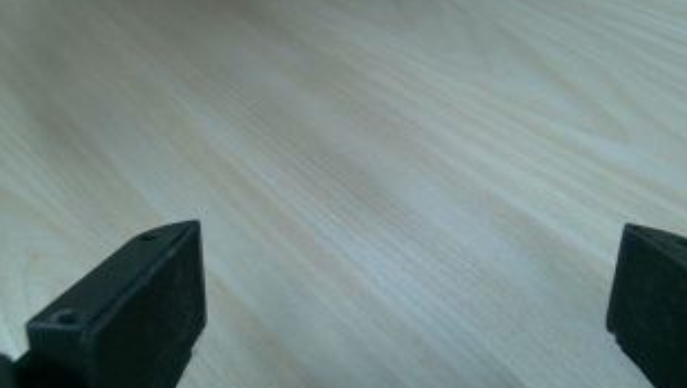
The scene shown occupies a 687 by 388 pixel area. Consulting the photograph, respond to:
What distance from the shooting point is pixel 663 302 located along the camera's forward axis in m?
0.078

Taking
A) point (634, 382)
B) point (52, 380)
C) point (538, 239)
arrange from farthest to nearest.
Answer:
point (538, 239)
point (634, 382)
point (52, 380)

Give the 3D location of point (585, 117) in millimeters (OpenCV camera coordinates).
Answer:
(88, -28, 174)

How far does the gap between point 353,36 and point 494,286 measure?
12.0 centimetres

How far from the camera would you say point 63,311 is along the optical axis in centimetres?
6.4

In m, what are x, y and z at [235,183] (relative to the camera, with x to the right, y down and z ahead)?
(-0.036, -0.003, 0.164)

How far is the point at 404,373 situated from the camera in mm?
127

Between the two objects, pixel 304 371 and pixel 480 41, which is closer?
pixel 304 371

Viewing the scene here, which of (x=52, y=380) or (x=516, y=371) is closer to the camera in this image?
(x=52, y=380)

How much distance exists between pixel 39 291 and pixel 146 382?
0.311 feet

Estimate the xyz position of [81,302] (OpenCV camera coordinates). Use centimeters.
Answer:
(-3.5, 1.5, 6.6)

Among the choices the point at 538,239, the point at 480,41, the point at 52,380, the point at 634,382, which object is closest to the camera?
the point at 52,380

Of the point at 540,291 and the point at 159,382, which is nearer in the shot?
the point at 159,382

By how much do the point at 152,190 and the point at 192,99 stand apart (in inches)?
1.68

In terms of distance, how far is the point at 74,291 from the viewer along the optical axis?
0.069 meters

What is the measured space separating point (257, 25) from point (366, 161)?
0.088 metres

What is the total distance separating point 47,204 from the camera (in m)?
0.163

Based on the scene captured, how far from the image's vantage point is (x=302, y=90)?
0.188 metres

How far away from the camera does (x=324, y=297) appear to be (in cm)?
14.0

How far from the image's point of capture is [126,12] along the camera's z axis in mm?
221

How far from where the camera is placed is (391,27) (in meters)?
0.206

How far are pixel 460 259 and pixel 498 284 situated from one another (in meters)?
0.013

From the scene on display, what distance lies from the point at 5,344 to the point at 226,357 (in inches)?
2.48
